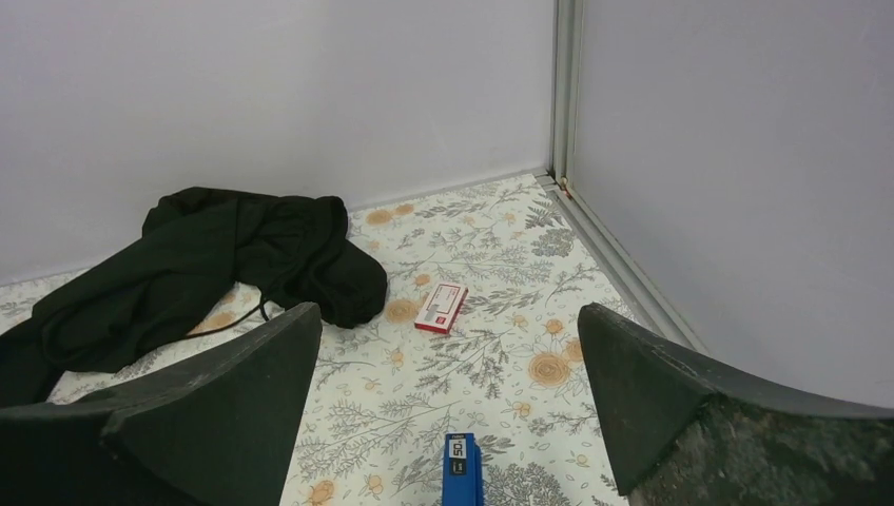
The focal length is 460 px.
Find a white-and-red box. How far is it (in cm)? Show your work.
Pixel: (439, 311)
Edge pixels: (426, 300), (458, 315)
Size in pixels = sqrt((458 - 426)^2 + (315 - 300)^2) = 35 px
True size: about 4.1 cm
Depth = focal length * true size / size in pixels = 460 * 4.1 / 35 = 53.9 cm
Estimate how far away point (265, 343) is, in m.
0.108
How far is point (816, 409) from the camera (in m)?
0.062
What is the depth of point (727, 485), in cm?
7.0
